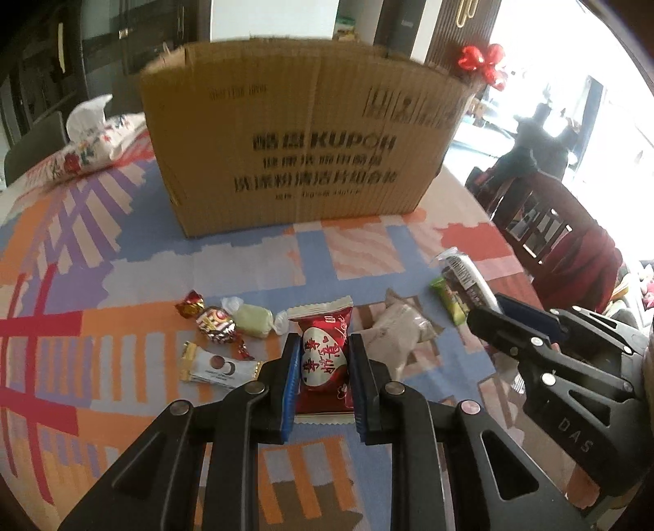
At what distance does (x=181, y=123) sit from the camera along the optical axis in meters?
0.109

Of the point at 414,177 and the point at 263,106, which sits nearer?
the point at 263,106

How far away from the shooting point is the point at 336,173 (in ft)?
0.596

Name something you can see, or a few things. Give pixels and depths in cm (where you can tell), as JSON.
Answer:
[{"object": "patterned tablecloth", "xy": [102, 286]}, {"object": "white chocolate bar", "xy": [217, 366], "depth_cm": 13.8}, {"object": "red foil candy", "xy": [213, 321], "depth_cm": 14.7}, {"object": "pale green candy", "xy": [256, 321], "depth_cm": 15.9}, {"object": "floral tissue pack", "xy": [94, 143]}, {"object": "tall brown cardboard box", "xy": [303, 139], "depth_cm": 14.7}]

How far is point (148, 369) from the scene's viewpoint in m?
0.136

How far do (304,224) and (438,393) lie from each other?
0.593 ft

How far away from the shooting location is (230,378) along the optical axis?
5.39 inches

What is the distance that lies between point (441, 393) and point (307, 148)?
0.650ft

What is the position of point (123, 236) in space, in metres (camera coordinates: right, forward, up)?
(-0.202, 0.192, 0.042)

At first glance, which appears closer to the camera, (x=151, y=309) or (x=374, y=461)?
(x=374, y=461)

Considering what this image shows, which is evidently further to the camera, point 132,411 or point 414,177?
point 414,177

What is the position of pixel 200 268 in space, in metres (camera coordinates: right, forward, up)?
(-0.099, 0.186, 0.007)

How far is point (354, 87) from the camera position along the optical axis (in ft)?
0.391

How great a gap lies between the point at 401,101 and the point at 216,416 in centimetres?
19.6

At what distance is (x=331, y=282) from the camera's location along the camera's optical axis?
0.195 metres

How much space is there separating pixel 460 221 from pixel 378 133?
170 mm

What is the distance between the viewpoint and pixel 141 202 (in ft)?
0.718

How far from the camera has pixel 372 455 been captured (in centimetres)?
12.9
